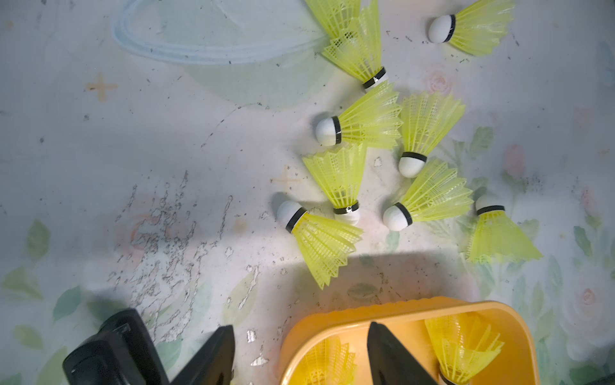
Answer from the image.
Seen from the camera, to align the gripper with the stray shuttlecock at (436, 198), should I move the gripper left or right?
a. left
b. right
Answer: b.
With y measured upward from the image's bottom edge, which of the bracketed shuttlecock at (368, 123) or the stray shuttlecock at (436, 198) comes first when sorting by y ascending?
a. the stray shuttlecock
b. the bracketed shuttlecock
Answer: a.
